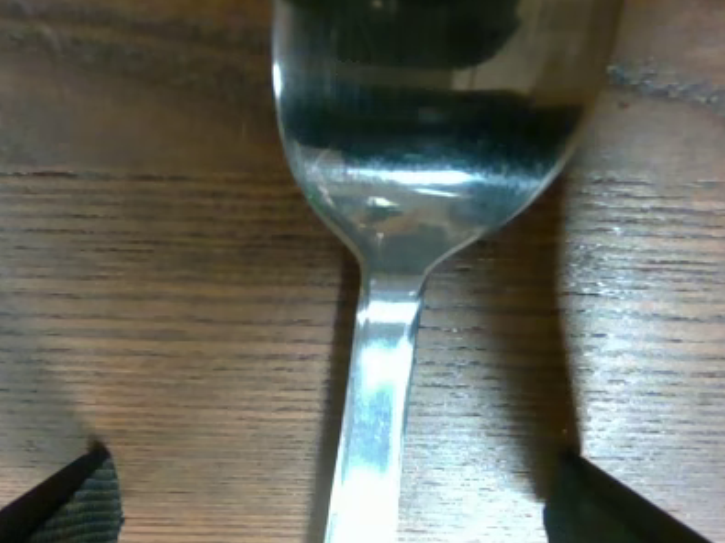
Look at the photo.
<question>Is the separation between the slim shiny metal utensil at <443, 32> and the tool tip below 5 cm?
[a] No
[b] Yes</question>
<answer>a</answer>
